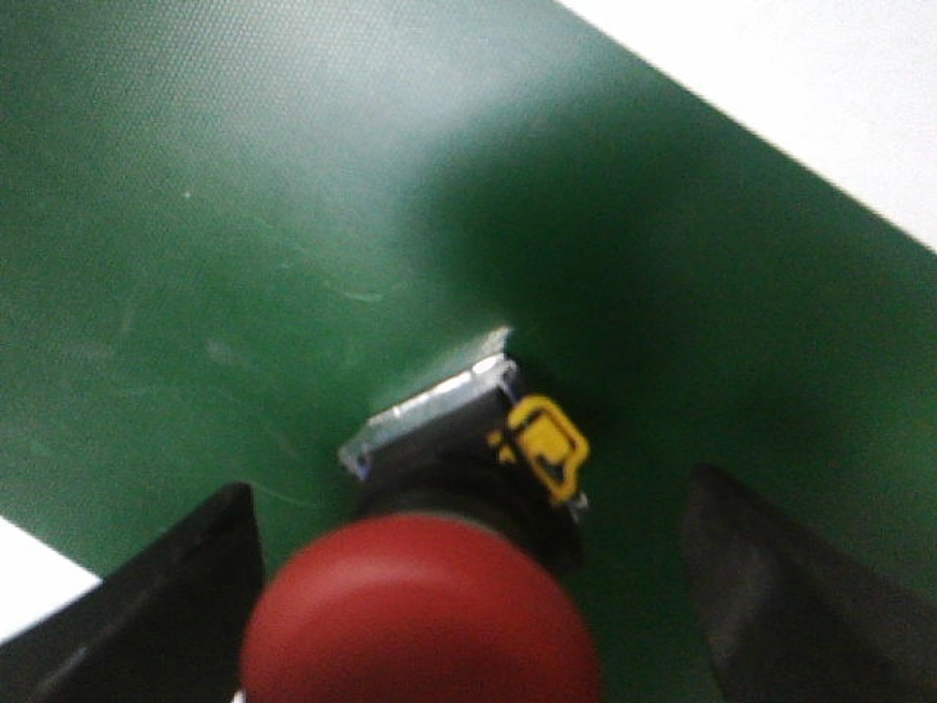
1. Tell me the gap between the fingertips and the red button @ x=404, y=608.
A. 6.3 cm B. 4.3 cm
B
